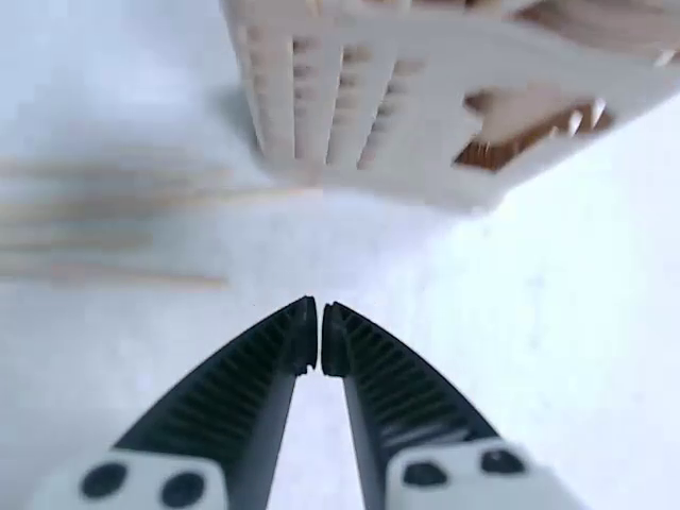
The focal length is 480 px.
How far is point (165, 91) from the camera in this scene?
0.267 m

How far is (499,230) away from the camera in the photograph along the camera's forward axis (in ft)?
0.876

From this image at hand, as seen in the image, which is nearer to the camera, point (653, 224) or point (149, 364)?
point (149, 364)

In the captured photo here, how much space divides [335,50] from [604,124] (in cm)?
8.8

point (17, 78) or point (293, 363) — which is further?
point (17, 78)

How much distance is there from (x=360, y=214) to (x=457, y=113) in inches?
4.24

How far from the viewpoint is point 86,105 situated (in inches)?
10.29

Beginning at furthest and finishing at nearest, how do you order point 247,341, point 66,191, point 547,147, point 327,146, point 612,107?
point 66,191, point 327,146, point 547,147, point 612,107, point 247,341

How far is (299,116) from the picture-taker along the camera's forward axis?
191mm

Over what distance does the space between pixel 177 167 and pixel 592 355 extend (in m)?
0.244

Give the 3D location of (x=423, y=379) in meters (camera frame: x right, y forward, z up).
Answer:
(0.016, 0.104, -0.027)

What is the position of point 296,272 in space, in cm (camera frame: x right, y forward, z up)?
(-2.7, 25.3, -0.9)

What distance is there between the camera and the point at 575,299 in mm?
263

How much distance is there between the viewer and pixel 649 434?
0.252m

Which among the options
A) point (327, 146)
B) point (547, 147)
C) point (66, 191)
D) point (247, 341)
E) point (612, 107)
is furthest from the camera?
point (66, 191)

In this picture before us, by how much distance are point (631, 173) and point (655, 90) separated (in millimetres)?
172

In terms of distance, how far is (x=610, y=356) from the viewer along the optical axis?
0.847 ft

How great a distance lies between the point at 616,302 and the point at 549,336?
0.044 m

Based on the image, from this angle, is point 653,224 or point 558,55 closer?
point 558,55

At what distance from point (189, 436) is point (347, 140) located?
146 millimetres

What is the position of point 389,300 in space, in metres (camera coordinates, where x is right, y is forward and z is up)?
(0.022, 0.255, -0.024)

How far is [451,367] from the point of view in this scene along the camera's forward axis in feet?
0.823

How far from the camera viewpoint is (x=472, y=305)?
0.845 feet
